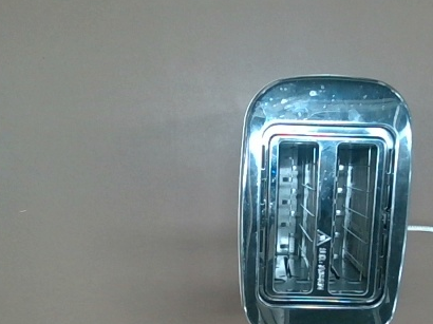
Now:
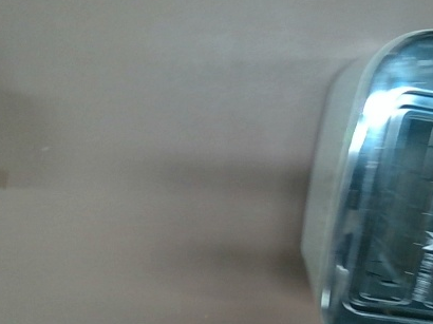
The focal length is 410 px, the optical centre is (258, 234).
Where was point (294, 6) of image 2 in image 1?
[211, 73]
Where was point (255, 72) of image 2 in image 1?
[187, 127]
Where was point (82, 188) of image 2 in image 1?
[56, 240]
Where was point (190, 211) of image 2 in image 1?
[149, 249]
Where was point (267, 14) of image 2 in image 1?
[191, 81]
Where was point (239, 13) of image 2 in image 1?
[168, 83]
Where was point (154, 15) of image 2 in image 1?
[102, 93]
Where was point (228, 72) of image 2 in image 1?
[166, 130]
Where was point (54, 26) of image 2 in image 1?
[23, 112]
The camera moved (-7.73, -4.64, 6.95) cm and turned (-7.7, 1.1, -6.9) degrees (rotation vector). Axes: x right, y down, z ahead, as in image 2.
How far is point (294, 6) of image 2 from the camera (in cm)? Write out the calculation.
Match in image 1: (211, 73)
Lens distortion: small
Without the rotation = (211, 73) rotated by (7.7, -1.1, 6.9) degrees = (224, 0)
Disparity in x = 224 − 294 = -70 px
Pixels from centre = 224 − 258 = -34 px
Depth = (focal length × move right − pixels from centre × move ahead) / disparity = (410 × (-7.73) − (-34) × 6.95) / (-70) = (-3169.3 − (-236.3)) / (-70) = -2933 / (-70) = 41.9 cm
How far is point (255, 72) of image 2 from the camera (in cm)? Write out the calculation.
Match in image 1: (187, 127)
Lens distortion: small
Without the rotation = (187, 127) rotated by (7.7, -1.1, 6.9) degrees = (193, 56)
Disparity in x = 193 − 255 = -62 px
Pixels from centre = 193 − 258 = -65 px
Depth = (focal length × move right − pixels from centre × move ahead) / disparity = (410 × (-7.73) − (-65) × 6.95) / (-62) = (-3169.3 − (-451.75)) / (-62) = -2717.55 / (-62) = 43.8 cm
